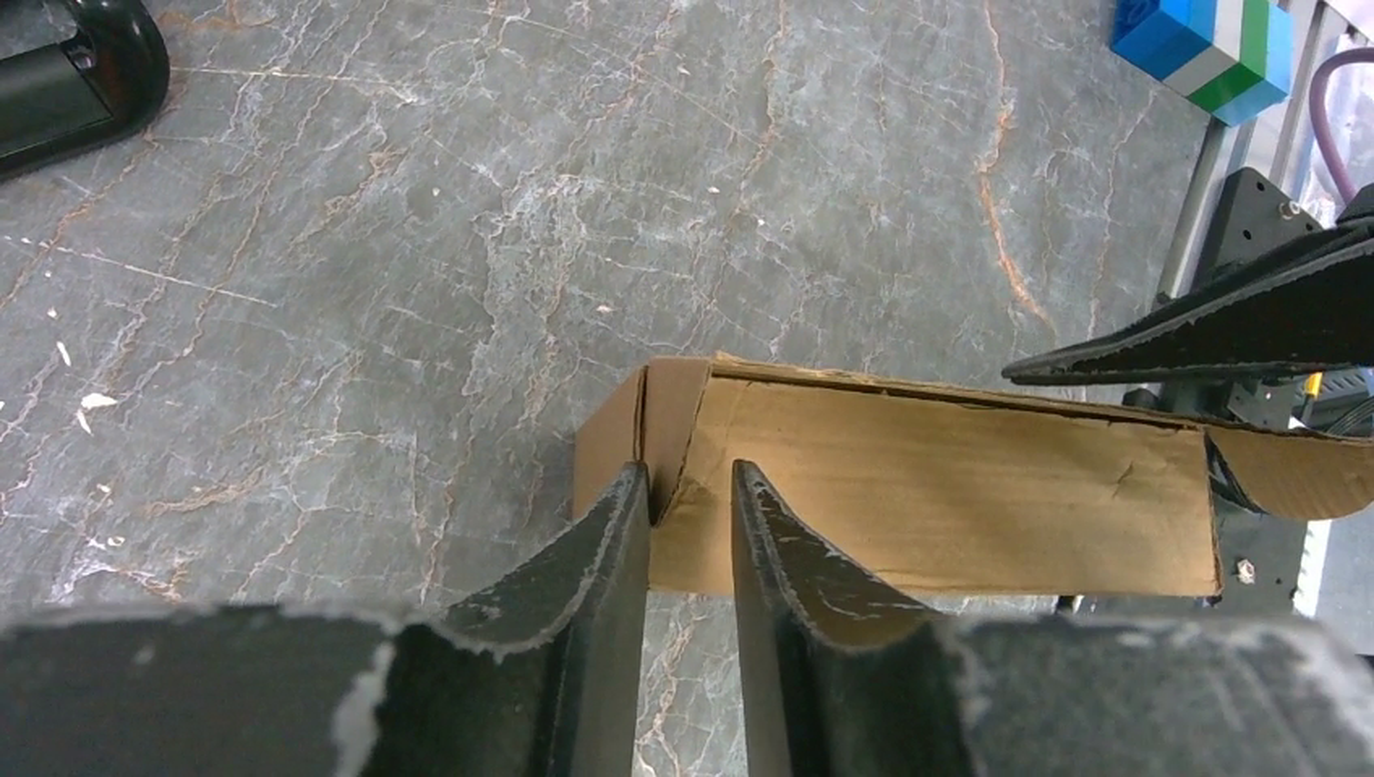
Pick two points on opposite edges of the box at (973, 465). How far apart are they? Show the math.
Actual size ≈ 5.2 cm
Opposite edges: (973, 590), (974, 390)
Size in the image = √((974 − 973)² + (590 − 390)²) = 200 px
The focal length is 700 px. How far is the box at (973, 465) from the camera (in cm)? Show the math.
Distance = focal length × actual size / size in the image = 700 × 5.2 / 200 = 18.2 cm
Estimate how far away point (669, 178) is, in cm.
28.7
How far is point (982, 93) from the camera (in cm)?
35.9
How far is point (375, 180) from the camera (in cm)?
24.9
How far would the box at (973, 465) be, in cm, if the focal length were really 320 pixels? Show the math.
Distance = focal length × actual size / size in the image = 320 × 5.2 / 200 = 8.3 cm
